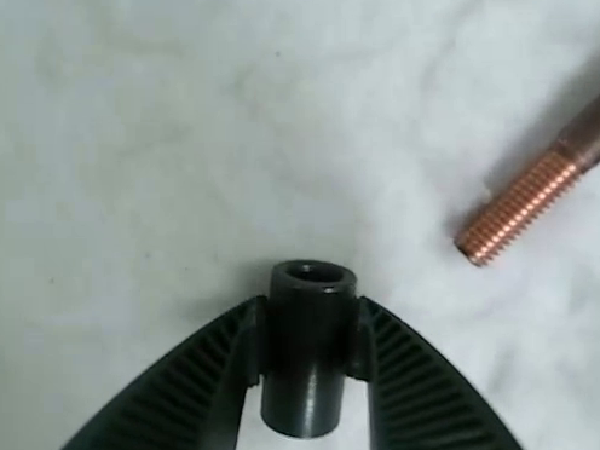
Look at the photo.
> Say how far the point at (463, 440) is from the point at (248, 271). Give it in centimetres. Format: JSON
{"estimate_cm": 7.6}
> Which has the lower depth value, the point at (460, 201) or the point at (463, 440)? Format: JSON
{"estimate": "point at (463, 440)"}
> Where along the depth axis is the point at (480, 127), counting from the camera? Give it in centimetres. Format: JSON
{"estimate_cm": 13.4}
